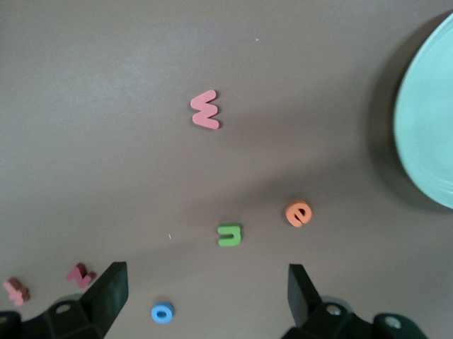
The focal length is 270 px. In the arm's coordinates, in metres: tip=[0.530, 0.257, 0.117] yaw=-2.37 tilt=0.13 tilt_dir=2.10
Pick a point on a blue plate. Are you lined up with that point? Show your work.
Blue plate: at (423, 109)
Where the gripper would land: (220, 198)
Gap right in the image: about 0.191 m
Gap up in the image: about 0.090 m
Image right, in the arm's axes = (cos(yaw), sin(yaw)) = (cos(-2.37), sin(-2.37)) = (-0.717, -0.697)
Image up, in the arm's axes = (-sin(yaw), cos(yaw)) = (0.697, -0.717)
Move = gap right * image right + gap up * image up = 0.191 * (-0.717, -0.697) + 0.090 * (0.697, -0.717) = (-0.074, -0.198) m
Target = tip + move = (0.530, 0.257) + (-0.074, -0.198) = (0.456, 0.059) m
Distance to move = sqrt((-0.074)^2 + (-0.198)^2) = 0.211 m
Lined up (within 0.02 m)? 0.211 >= 0.02, so no
